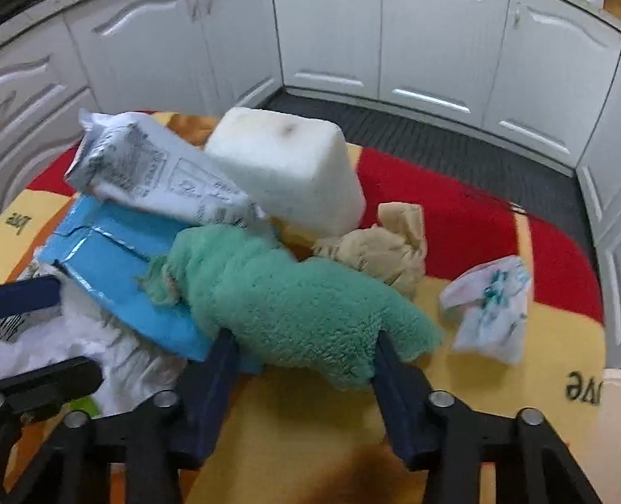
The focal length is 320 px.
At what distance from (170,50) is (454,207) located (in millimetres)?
902

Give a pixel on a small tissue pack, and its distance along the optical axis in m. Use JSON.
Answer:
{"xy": [490, 305], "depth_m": 0.127}

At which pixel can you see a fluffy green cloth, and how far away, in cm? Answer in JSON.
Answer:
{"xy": [294, 300], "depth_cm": 10.5}

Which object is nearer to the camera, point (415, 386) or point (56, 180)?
point (415, 386)

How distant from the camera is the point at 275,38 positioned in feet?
3.792

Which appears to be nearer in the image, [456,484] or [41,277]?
[456,484]

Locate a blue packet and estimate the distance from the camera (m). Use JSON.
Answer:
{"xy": [124, 263], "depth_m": 0.122}

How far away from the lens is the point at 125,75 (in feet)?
2.045

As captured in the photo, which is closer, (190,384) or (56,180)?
(190,384)

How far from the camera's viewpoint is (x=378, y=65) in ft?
3.619

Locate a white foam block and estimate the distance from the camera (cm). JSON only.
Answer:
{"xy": [294, 170], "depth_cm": 11.3}

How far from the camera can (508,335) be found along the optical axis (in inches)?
4.58

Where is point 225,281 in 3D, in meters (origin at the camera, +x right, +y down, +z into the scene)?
(-0.031, 0.011, 0.112)

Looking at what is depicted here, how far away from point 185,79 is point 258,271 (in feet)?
3.177

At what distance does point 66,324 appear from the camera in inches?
4.43

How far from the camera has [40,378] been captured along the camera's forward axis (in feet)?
0.263

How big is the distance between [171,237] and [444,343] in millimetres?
145

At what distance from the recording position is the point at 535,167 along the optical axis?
40.86 inches

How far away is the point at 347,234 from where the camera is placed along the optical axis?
15.4 centimetres

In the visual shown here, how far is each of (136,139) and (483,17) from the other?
120.0 centimetres

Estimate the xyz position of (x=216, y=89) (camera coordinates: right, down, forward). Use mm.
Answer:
(-324, -573, 977)
